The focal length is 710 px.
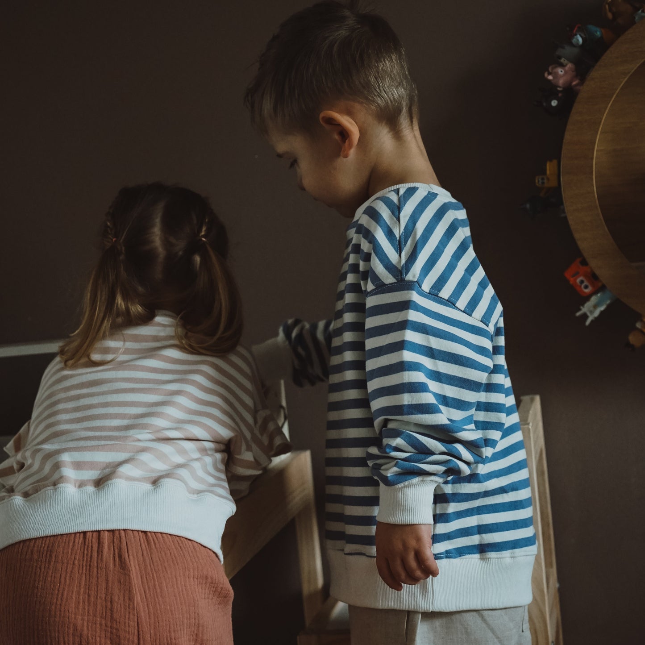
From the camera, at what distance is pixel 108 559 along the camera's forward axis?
0.68m

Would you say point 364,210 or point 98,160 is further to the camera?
point 98,160

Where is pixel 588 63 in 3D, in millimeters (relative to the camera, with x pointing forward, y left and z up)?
(1140, -429, 418)

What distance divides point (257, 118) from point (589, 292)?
2.09 ft

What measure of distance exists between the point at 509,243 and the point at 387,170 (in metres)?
0.53

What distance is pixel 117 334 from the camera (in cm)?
86

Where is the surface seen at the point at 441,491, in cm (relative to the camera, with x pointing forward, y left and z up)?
(76, -13, -18)

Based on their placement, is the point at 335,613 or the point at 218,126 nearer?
the point at 335,613

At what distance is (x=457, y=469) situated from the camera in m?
0.71

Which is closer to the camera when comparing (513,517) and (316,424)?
(513,517)

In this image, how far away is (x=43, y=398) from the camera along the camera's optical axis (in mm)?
869

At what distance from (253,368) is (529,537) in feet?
1.31

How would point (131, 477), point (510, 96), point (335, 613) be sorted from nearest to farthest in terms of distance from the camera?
point (131, 477) < point (335, 613) < point (510, 96)

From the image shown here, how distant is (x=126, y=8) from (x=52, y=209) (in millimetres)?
442

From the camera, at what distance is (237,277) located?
1442 millimetres

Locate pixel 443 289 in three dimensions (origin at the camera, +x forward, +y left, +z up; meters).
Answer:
(0.74, -0.13, 0.03)

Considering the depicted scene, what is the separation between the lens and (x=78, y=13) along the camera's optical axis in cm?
147

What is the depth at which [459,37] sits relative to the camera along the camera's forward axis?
4.22ft

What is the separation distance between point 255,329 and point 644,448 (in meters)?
0.77

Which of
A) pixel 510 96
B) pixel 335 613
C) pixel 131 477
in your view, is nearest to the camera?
pixel 131 477

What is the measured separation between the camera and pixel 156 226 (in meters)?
0.90

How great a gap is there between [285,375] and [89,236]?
0.65 meters

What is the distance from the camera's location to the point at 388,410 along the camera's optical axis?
2.32 feet
